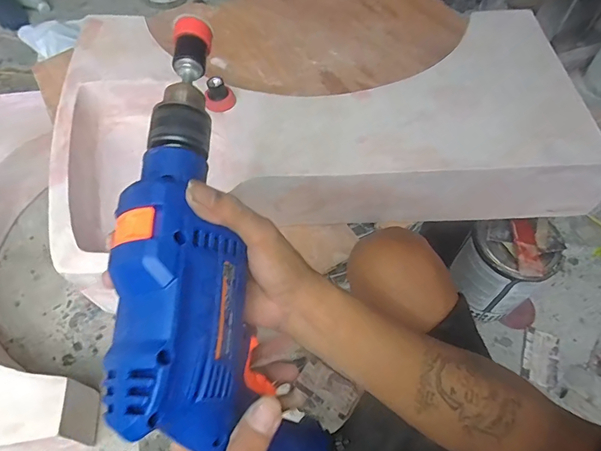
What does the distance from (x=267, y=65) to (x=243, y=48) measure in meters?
0.08

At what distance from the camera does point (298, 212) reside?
641mm

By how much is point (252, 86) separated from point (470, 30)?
443 millimetres

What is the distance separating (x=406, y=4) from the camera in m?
1.00

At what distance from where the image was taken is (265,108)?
63.7 centimetres

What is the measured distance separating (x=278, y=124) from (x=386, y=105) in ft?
0.56

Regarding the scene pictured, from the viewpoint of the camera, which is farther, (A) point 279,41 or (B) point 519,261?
(A) point 279,41

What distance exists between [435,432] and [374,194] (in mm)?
368

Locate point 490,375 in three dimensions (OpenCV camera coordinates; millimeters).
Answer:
(158, 125, 327)

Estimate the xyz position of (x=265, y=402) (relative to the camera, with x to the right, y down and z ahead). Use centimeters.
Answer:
(-2.1, 10.6, 24.3)

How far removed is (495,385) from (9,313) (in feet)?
3.17

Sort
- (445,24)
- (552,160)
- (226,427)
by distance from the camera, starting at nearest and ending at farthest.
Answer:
(226,427) → (552,160) → (445,24)

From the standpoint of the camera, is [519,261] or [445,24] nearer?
[519,261]

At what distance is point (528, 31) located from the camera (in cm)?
66.4

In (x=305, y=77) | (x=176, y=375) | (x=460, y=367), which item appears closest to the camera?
(x=176, y=375)

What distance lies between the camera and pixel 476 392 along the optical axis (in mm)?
312

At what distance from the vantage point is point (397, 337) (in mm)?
316

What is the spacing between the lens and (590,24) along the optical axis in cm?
112.0

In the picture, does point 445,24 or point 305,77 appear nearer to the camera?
point 305,77

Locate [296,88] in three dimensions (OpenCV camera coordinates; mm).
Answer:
(-7, -288, 849)

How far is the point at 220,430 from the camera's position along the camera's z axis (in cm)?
25.2

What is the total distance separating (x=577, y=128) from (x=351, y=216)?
36.4 cm

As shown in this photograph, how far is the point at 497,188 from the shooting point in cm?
60.2
